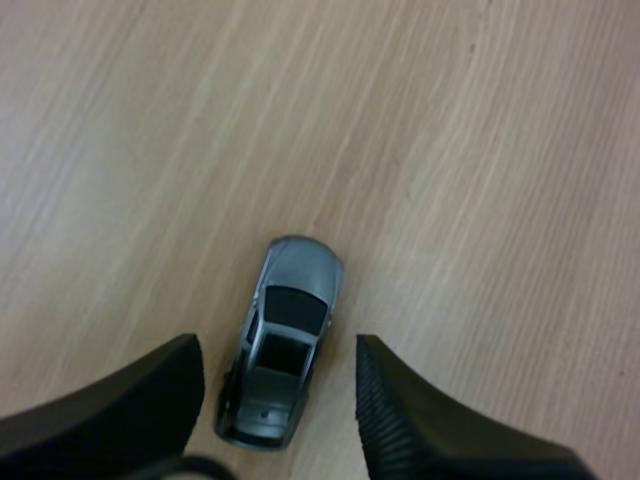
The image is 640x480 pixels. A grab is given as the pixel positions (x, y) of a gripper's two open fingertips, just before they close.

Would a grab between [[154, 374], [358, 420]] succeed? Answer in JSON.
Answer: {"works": true}

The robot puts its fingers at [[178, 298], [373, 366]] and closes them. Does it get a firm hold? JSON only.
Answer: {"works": true}

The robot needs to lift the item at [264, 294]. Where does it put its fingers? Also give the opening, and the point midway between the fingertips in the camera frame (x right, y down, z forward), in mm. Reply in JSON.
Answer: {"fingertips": [[209, 312], [346, 352]], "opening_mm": 48, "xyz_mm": [-14, 30, 130]}

